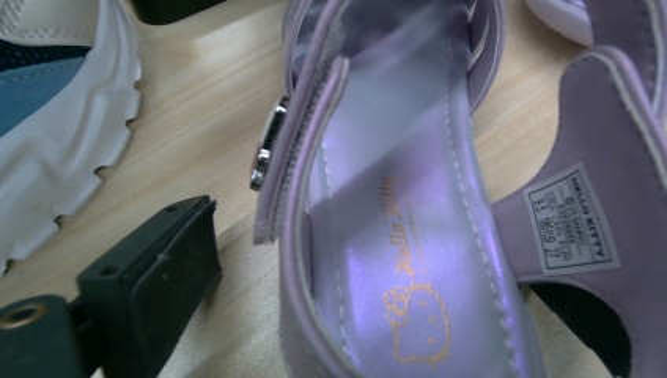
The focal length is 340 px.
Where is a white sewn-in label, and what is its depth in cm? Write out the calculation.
Location: (568, 221)
Opposite edges: (558, 174), (582, 271)
Span in pixels = √((582 − 558)² + (271 − 174)²) = 100 px
Actual span ≈ 1.8 cm
Distance = focal length × actual span ÷ span in pixels = 340 × 1.8 ÷ 100 = 6.1 cm
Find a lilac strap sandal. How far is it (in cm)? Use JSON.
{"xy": [401, 303], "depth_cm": 7.1}
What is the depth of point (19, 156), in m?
0.090
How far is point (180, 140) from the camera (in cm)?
12.2
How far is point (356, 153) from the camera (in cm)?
9.0
